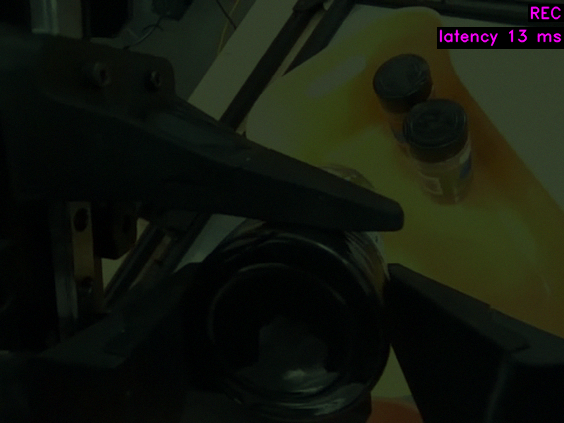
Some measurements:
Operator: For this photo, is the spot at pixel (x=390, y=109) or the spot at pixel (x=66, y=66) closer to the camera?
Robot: The spot at pixel (x=66, y=66).
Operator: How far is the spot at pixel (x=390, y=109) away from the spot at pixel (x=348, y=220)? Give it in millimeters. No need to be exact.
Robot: Roughly 276 millimetres.
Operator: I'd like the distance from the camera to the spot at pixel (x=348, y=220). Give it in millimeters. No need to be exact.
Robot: Roughly 80 millimetres.
